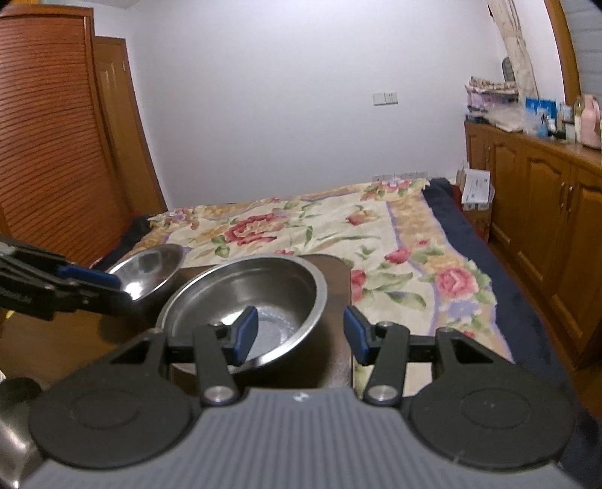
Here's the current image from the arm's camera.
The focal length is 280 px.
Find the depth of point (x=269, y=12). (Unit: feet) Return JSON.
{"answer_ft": 4.7}
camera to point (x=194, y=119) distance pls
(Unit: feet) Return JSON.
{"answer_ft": 6.1}
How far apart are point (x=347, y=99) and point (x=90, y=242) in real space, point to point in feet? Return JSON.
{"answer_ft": 5.7}
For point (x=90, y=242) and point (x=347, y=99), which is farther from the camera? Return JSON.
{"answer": "point (x=347, y=99)"}
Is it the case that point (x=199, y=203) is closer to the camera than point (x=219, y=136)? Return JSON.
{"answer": false}
